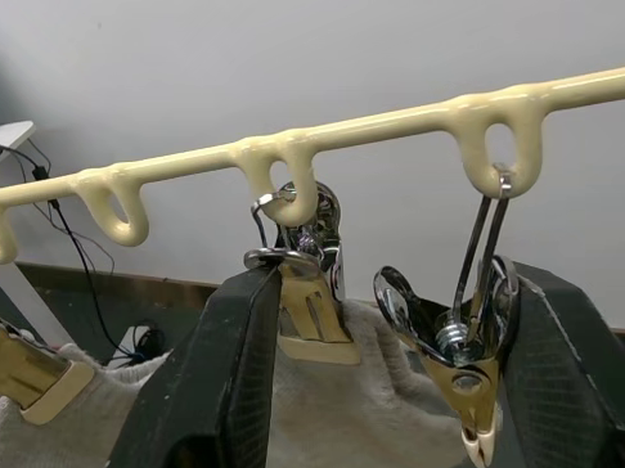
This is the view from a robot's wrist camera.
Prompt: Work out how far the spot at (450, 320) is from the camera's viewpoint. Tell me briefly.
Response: The depth is 10.1 cm.

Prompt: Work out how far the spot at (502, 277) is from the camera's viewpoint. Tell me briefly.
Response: The depth is 9.2 cm.

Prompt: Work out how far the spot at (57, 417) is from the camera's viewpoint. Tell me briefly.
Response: The depth is 14.1 cm.

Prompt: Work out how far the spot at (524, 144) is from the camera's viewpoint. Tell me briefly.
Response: The depth is 9.0 cm.

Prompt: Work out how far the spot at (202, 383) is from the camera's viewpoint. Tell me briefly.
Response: The depth is 6.6 cm.

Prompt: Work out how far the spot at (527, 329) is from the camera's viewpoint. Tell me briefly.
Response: The depth is 8.1 cm.

